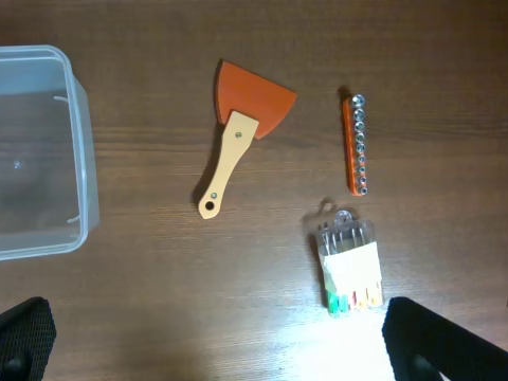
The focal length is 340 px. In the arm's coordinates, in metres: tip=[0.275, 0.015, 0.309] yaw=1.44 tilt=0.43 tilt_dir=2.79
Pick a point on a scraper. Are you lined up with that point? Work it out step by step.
Scraper: at (255, 102)
Going straight down, the gripper lands at: (188, 217)
Error right in the image: about 0.080 m
Error up in the image: about 0.139 m
Image right, in the arm's axes = (cos(yaw), sin(yaw)) = (cos(1.44), sin(1.44)) = (0.130, 0.991)
Image up, in the arm's axes = (-sin(yaw), cos(yaw)) = (-0.991, 0.130)
Move = error right * image right + error up * image up = 0.080 * (0.130, 0.991) + 0.139 * (-0.991, 0.130) = (-0.127, 0.097) m
Target = tip + move = (0.275, 0.015) + (-0.127, 0.097) = (0.148, 0.112) m
Length of the move = sqrt((-0.127)^2 + 0.097^2) = 0.160 m
Lined up (within 0.02 m)? 0.160 >= 0.02, so no
